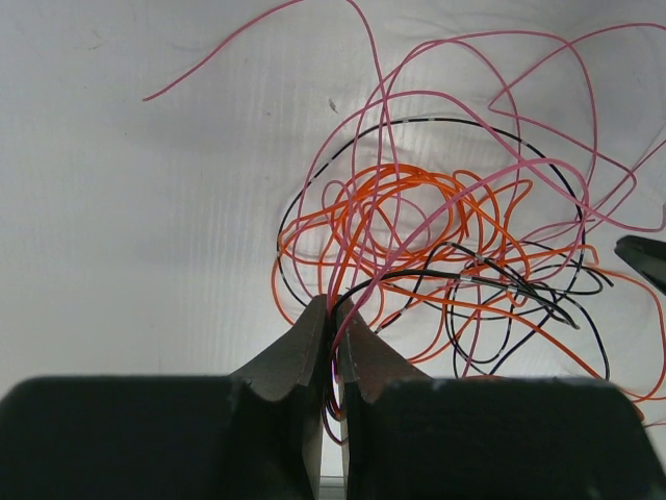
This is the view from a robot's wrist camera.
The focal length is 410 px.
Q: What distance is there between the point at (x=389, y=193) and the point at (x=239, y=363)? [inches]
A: Roughly 5.7 in.
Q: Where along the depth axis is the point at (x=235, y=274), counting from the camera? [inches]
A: Roughly 9.5 in.
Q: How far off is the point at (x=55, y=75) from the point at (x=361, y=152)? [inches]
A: Roughly 5.9 in.
